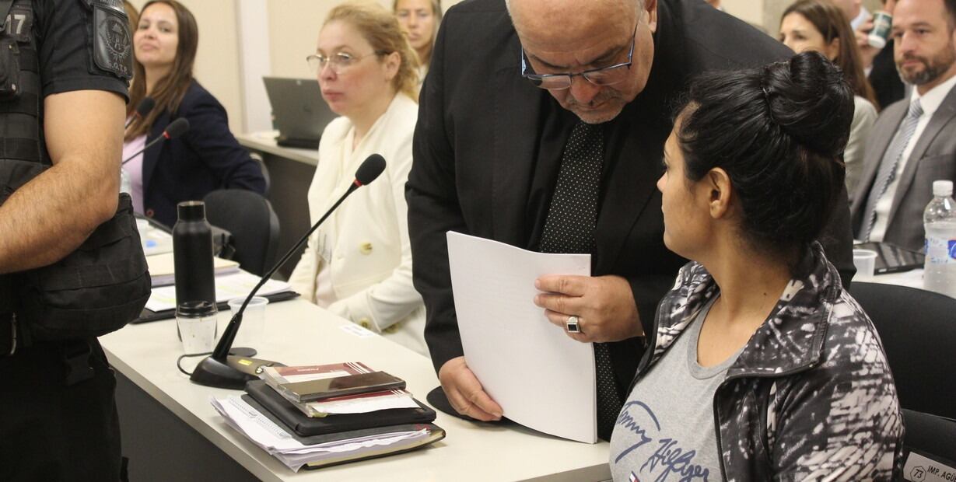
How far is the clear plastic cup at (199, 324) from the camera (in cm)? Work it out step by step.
Edges: (197, 301), (197, 355)
True size ≈ 11.5 cm
Apparent size = 355 - 301 = 54 px
Focal length ≈ 990 px
Depth = focal length * true size / apparent size = 990 * 11.5 / 54 = 210.8 cm
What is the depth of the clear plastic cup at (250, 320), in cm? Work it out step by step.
Edges: (259, 296), (259, 351)
True size ≈ 12.7 cm
Apparent size = 351 - 296 = 55 px
Depth = focal length * true size / apparent size = 990 * 12.7 / 55 = 228.6 cm
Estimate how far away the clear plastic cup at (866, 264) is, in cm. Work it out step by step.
Edges: (864, 249), (864, 280)
True size ≈ 8.7 cm
Apparent size = 280 - 249 = 31 px
Depth = focal length * true size / apparent size = 990 * 8.7 / 31 = 277.8 cm
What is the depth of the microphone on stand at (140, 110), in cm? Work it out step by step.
Edges: (151, 96), (129, 128)
True size ≈ 12.5 cm
Apparent size = sqrt((151 - 129)^2 + (128 - 96)^2) = 39 px
Depth = focal length * true size / apparent size = 990 * 12.5 / 39 = 317.3 cm
